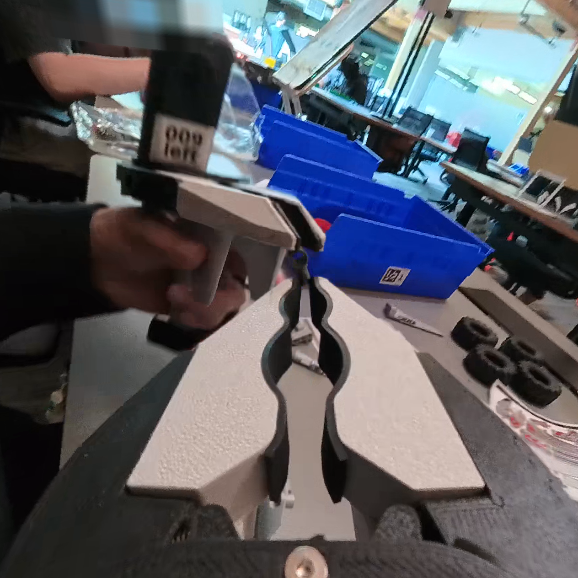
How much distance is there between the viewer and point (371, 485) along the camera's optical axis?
6.5cm

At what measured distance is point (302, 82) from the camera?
1.224m

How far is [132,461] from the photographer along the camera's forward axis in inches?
2.63

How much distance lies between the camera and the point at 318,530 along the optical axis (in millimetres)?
216

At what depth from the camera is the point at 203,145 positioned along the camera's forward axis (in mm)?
261

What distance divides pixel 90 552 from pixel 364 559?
40 millimetres

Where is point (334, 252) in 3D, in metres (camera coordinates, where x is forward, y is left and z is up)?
(0.457, -0.057, 0.043)

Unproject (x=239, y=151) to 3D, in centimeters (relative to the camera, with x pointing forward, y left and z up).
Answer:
(87.0, 10.9, 30.9)

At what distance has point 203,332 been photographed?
0.807 ft

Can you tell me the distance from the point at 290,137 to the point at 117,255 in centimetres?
69.9

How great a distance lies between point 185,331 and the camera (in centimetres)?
24.8

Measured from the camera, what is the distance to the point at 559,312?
3.018 meters

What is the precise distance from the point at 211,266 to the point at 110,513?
0.406 ft

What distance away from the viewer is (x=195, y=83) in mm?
234

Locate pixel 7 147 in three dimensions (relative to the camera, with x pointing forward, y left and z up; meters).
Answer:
(1.039, 0.741, 0.370)

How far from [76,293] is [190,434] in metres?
0.217
